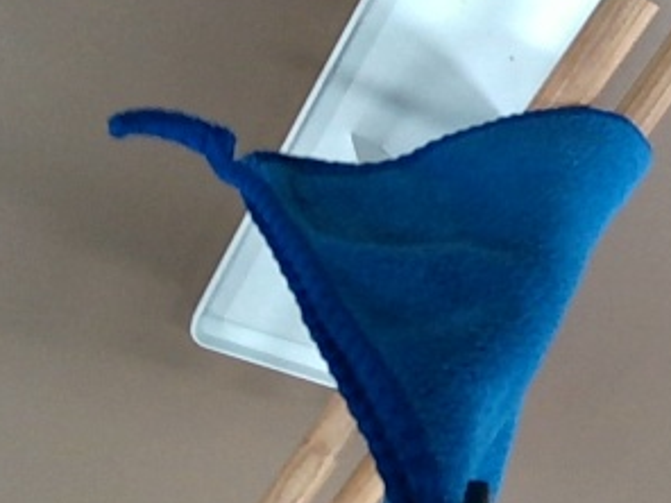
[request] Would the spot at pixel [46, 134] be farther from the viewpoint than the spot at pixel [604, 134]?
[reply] yes
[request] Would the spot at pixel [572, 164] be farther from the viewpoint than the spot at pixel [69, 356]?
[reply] no
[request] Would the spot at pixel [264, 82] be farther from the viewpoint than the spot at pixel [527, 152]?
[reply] yes
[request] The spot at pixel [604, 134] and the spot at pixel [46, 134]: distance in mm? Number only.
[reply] 264
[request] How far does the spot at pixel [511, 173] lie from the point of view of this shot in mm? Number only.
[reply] 173
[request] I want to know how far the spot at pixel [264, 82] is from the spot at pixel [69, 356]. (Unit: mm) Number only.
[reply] 160
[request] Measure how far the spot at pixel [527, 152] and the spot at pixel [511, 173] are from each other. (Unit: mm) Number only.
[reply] 7
